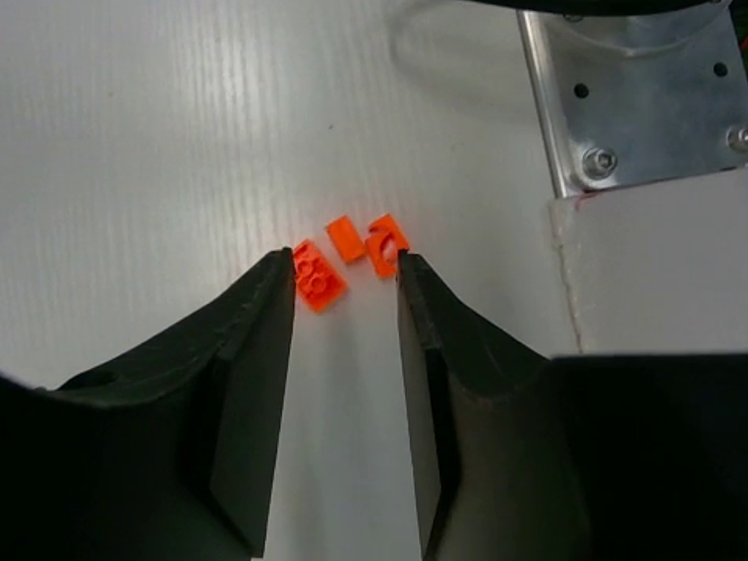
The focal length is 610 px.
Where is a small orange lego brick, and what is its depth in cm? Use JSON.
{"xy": [321, 285], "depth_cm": 23.3}
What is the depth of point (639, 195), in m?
0.244
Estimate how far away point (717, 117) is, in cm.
24.4
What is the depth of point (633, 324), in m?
0.237
